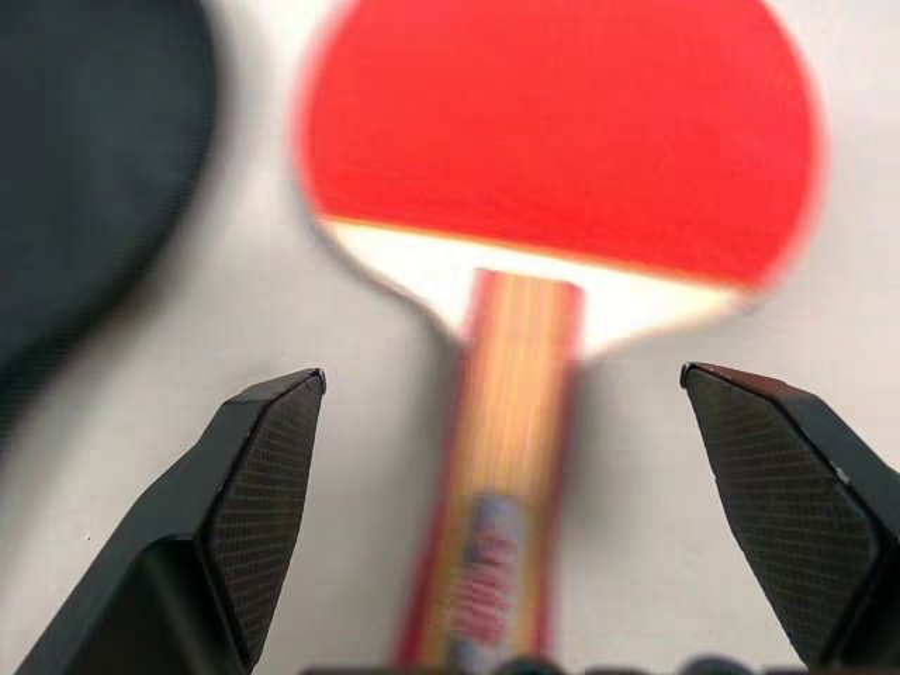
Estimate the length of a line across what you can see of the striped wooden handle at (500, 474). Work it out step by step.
Actual size ≈ 2.3 cm
Opposite edges: (446, 467), (556, 483)
Apparent size = √((556 - 446)² + (483 - 467)²) = 111 px
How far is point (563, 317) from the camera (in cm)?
12.9
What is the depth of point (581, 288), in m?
0.135
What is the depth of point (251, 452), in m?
0.070
